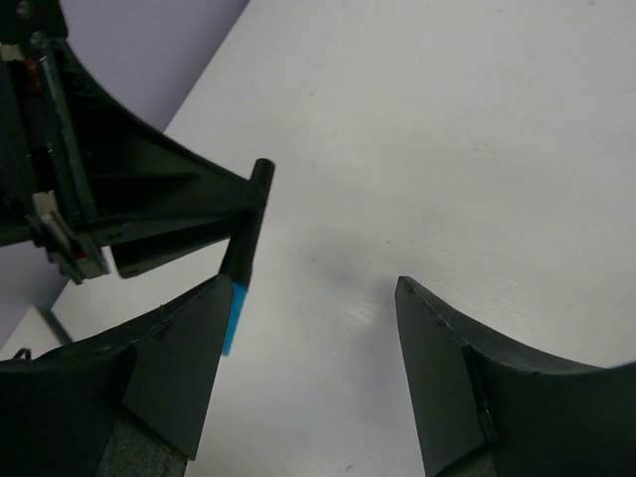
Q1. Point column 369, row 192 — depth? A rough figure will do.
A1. 38 centimeters

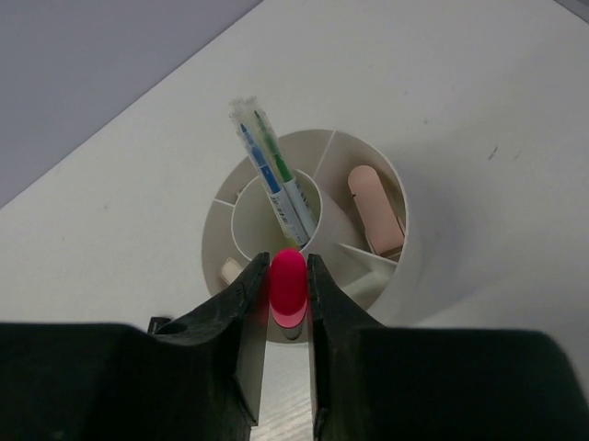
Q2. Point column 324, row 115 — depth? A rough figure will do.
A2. 38 centimeters

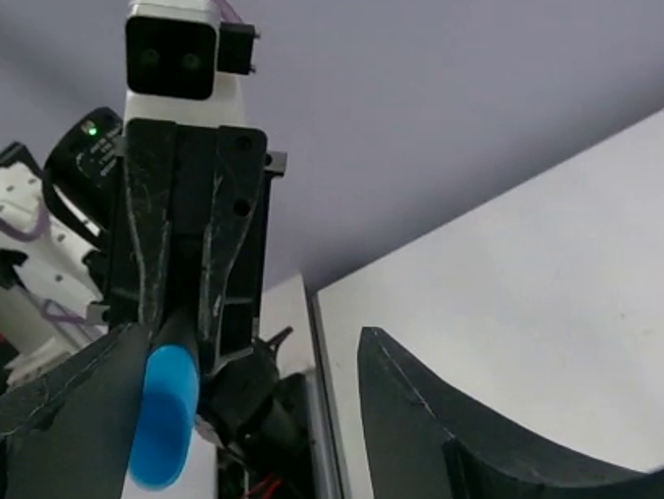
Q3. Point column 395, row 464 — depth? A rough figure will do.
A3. 10 centimeters

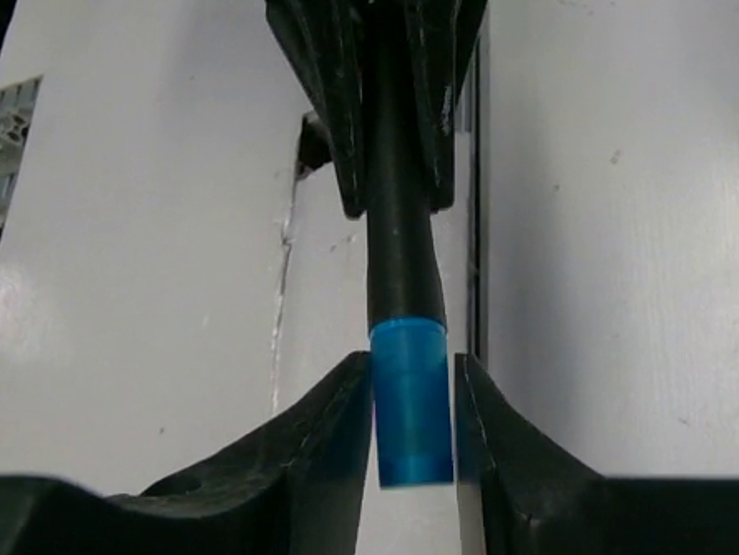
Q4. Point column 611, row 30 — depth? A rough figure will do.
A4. 42 centimeters

